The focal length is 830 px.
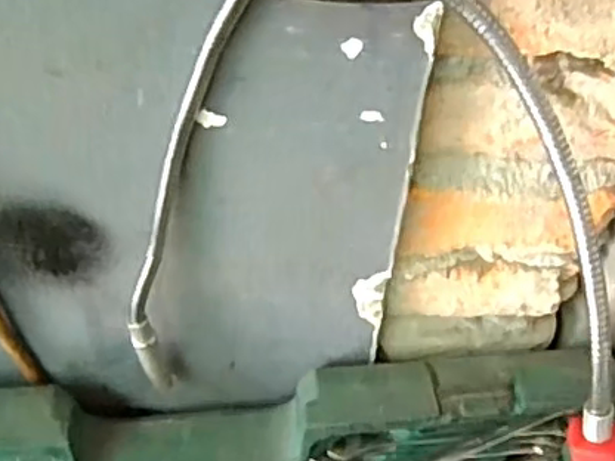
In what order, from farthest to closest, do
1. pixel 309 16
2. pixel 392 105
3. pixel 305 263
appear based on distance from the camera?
pixel 305 263, pixel 392 105, pixel 309 16

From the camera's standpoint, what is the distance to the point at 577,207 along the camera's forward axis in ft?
0.921

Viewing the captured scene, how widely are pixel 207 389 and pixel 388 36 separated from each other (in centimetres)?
28.4

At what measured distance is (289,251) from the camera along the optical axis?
1.395 ft

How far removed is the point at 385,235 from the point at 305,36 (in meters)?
0.129

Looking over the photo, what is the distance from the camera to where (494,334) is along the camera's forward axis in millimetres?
527

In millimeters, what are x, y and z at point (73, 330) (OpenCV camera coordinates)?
(-131, 56, 469)

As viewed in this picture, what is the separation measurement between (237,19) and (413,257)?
0.193 m

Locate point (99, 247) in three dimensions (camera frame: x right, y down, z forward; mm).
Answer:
(-101, 9, 411)

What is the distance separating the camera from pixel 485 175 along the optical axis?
0.408 meters

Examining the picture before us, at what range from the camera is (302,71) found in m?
0.332

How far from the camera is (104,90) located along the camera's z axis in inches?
13.23

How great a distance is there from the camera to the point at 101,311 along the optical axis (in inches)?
17.83

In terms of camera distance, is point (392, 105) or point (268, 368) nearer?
point (392, 105)

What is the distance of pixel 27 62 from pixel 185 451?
27.8cm

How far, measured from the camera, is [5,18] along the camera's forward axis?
31.0 cm

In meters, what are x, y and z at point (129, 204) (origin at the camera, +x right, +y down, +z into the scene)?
(-0.080, -0.011, 0.382)

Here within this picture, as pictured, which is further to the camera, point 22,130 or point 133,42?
point 22,130

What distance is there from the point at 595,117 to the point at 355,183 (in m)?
0.114

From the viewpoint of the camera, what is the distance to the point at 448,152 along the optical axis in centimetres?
39.6

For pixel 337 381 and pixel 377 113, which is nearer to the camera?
pixel 377 113

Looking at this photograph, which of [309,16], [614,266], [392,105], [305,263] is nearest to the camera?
[309,16]

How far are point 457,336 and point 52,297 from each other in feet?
0.814
